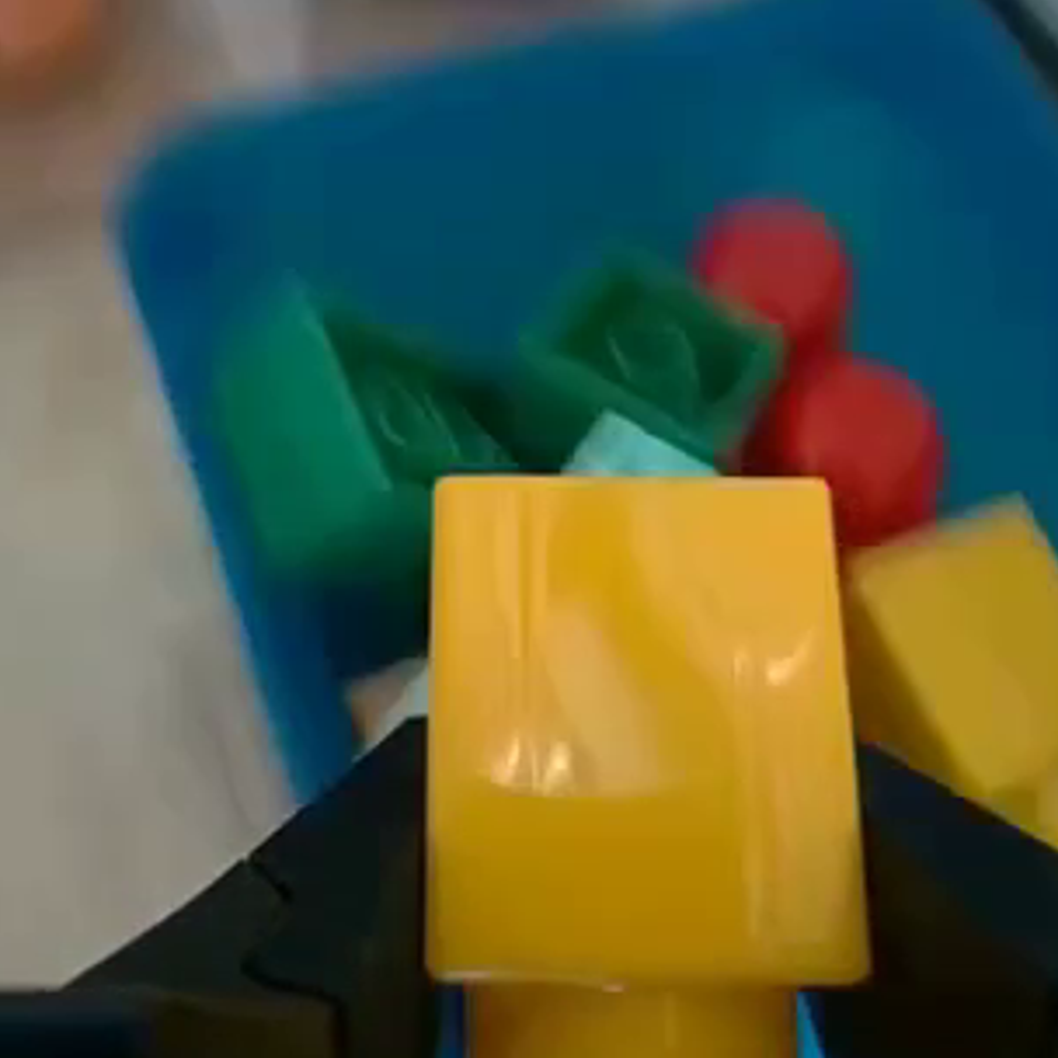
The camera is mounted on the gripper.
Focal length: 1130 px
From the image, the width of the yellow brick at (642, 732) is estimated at 31 millimeters.
